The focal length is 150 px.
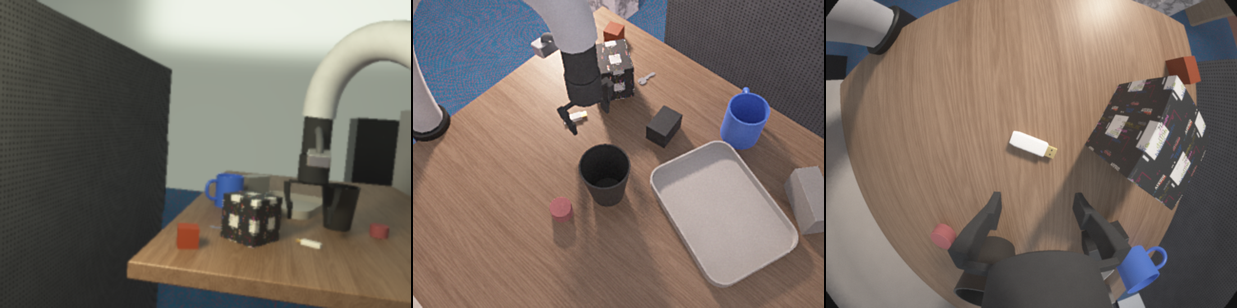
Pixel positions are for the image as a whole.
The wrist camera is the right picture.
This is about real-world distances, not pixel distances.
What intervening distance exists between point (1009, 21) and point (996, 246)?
300mm

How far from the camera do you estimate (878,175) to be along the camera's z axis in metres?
0.189

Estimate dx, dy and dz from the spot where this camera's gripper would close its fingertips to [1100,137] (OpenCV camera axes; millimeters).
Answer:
(64, -65, -7)

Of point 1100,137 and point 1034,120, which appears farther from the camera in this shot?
point 1034,120

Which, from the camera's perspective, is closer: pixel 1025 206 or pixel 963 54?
pixel 963 54

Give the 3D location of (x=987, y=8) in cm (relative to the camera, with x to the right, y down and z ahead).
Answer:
(-5.4, -17.8, 12.2)

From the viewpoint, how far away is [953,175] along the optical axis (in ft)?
0.609

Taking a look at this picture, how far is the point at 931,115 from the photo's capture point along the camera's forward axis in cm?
16.2

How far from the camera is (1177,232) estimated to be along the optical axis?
1.306 ft

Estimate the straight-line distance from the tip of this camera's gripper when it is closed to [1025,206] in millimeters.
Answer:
55

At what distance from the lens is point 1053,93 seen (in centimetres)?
15.7

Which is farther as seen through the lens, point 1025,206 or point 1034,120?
point 1025,206

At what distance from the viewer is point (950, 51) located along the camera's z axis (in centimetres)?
13.8

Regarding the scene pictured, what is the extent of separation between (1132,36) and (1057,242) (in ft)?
1.077

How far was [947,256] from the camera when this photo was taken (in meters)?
0.247

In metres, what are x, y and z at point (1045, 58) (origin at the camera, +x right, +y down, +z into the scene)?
(0.015, -0.104, 0.145)

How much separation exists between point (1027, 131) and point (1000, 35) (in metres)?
0.119

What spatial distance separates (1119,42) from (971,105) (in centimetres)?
20.0

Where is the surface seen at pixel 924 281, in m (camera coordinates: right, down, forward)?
(-0.390, 0.465, 0.320)

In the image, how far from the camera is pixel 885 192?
20.0 cm

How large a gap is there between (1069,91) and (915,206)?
29.8 centimetres

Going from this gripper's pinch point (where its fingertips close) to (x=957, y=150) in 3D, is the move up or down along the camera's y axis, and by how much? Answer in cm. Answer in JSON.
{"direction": "up", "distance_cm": 5.3}

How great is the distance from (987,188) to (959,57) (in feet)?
0.553

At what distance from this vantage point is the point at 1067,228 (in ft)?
0.699

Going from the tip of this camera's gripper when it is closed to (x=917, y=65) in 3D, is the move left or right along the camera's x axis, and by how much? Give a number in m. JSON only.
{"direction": "left", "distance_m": 0.158}
